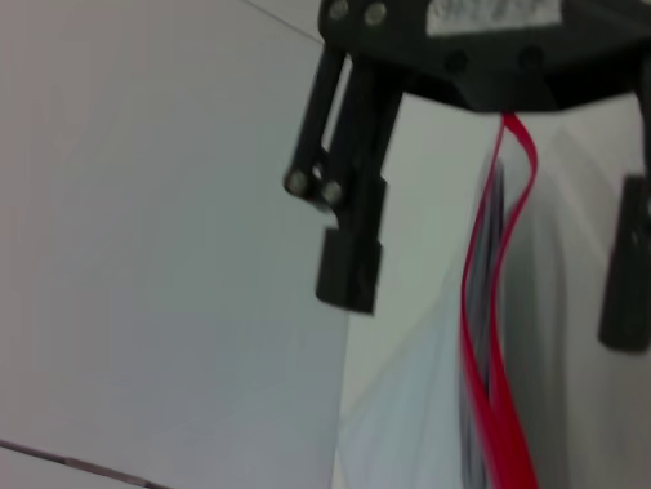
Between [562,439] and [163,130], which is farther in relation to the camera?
[163,130]

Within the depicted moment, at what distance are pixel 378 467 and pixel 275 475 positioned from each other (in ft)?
0.240

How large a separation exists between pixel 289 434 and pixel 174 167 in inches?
8.07

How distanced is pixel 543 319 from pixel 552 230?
5.0 cm

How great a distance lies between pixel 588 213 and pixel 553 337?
6.4cm

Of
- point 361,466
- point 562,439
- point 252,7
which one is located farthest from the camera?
point 252,7

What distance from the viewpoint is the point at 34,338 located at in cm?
46.1

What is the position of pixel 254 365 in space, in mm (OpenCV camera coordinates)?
(-48, 82, 528)

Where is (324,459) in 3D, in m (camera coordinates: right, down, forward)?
(-0.001, 0.144, 0.523)

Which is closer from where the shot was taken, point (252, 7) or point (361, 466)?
point (361, 466)

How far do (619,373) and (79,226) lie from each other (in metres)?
0.336

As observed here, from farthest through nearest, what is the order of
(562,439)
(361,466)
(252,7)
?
(252,7) > (361,466) > (562,439)

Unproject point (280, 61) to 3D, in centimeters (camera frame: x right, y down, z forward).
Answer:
(-3.8, -15.3, 66.3)

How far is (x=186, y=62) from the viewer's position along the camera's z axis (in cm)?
60.7

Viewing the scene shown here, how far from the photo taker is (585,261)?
0.380 m

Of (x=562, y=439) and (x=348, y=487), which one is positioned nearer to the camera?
(x=562, y=439)

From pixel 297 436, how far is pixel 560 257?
220 mm

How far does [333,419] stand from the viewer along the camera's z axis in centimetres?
53.9

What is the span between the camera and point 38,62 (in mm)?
537

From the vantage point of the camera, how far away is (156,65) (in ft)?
1.939

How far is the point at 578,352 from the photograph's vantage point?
360mm

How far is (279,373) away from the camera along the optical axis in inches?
21.05

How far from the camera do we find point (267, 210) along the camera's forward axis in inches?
23.20
